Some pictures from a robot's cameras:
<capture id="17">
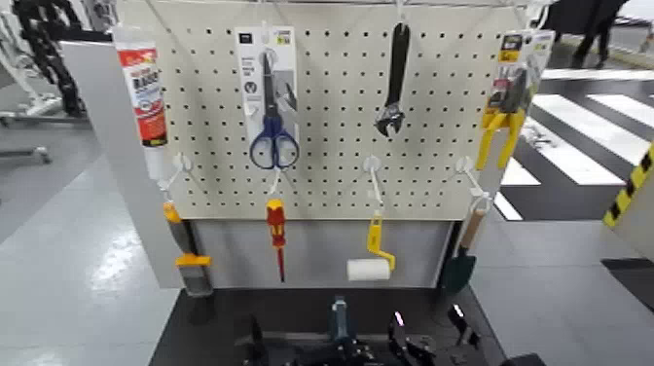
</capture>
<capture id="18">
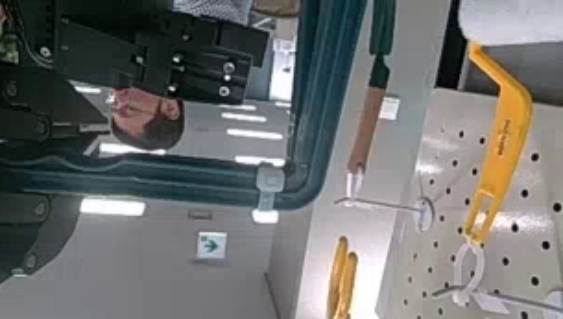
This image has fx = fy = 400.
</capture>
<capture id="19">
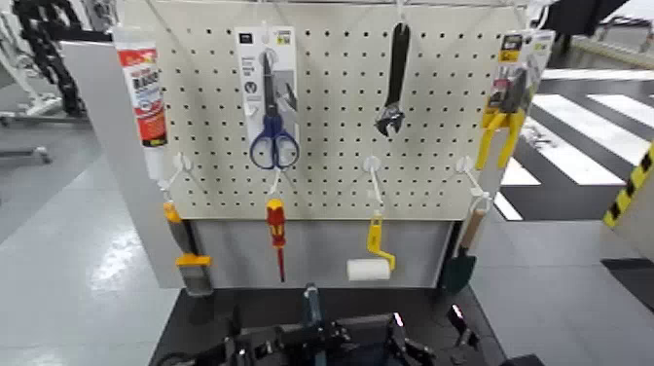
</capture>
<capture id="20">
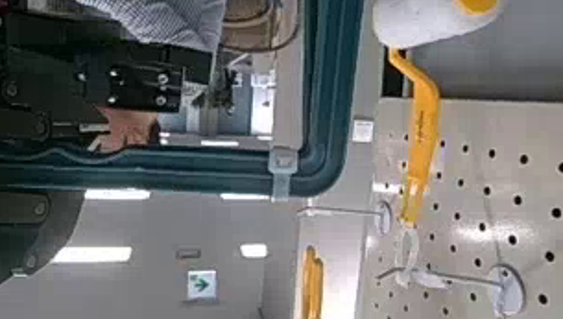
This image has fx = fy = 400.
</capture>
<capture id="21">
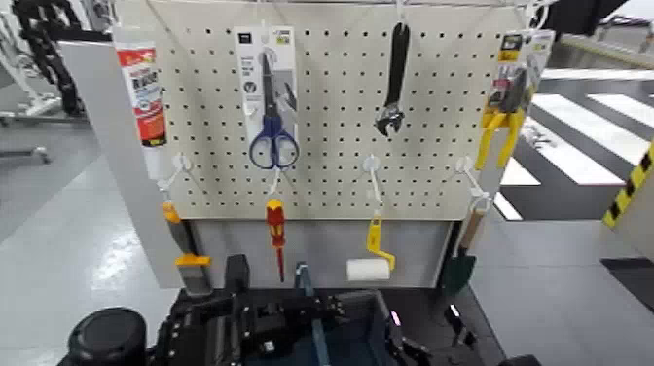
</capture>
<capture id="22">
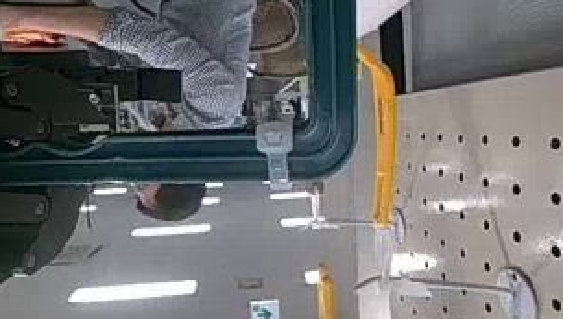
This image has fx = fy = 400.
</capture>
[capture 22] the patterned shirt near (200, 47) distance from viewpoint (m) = 1.018
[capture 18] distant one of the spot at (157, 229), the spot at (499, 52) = spot at (157, 229)
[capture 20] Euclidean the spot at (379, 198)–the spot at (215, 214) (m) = 3.196
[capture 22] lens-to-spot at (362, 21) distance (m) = 0.219
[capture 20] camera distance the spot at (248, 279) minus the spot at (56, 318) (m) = 0.445
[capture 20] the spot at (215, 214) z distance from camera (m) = 3.551
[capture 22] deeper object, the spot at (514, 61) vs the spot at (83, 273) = spot at (83, 273)
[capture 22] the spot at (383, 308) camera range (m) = 2.135
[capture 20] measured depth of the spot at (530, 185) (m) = 0.273
